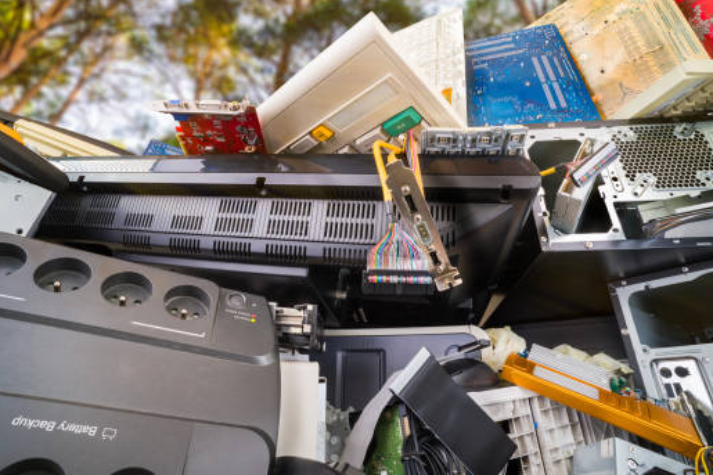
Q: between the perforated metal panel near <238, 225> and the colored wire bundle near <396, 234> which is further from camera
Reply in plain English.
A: Depth comparison of the perforated metal panel near <238, 225> and the colored wire bundle near <396, 234>: the farther is the perforated metal panel.
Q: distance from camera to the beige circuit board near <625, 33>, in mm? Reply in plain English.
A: From where the picture was taken, the beige circuit board near <625, 33> is about 734 mm away.
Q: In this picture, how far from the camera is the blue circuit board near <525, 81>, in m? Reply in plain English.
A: Looking through the camera, the blue circuit board near <525, 81> is about 0.766 m away.
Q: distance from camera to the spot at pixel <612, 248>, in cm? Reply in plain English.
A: The estimated depth of the spot at pixel <612, 248> from the camera is 52.6 cm.
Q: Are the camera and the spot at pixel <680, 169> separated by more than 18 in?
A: yes
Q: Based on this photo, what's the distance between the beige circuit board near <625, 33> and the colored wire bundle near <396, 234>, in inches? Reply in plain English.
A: The real-world distance between the beige circuit board near <625, 33> and the colored wire bundle near <396, 234> is approximately 21.6 in.
